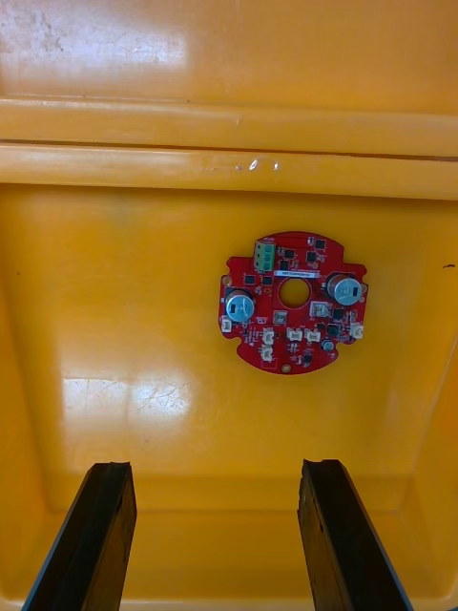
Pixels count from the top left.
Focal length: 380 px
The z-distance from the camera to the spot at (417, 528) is 12 in.
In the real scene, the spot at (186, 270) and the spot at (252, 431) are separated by 5 in, point to point.
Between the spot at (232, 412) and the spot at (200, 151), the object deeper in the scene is the spot at (232, 412).
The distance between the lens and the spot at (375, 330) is 10 in.
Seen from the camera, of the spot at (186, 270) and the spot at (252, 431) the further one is the spot at (252, 431).
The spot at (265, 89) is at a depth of 8 in.
